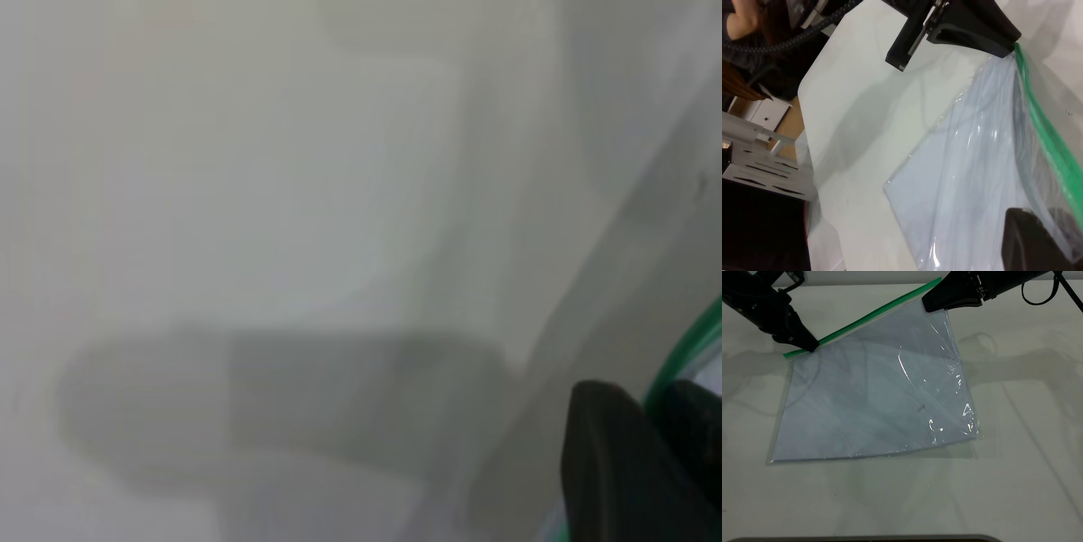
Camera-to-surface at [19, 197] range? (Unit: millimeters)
142
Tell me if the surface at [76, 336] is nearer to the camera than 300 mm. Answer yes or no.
Yes.
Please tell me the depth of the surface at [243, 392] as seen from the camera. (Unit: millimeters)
151
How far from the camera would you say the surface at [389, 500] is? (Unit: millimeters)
154
